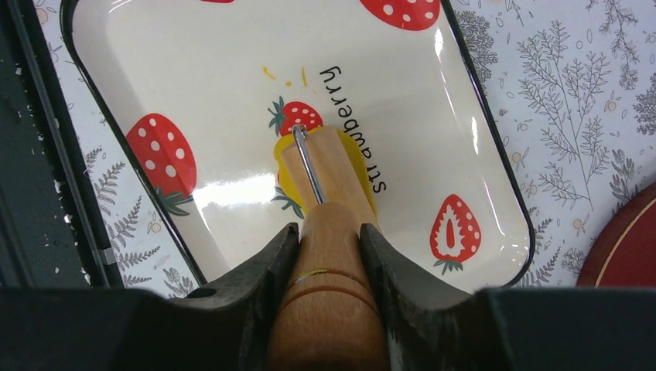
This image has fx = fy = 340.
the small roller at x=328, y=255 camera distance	0.112 meters
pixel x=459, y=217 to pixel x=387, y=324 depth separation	0.203 meters
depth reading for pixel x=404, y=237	0.287 meters
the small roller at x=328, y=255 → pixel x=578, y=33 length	0.310 meters
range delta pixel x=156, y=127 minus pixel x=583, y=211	-0.045 meters
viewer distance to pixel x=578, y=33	0.280 meters
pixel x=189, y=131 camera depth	0.259 meters
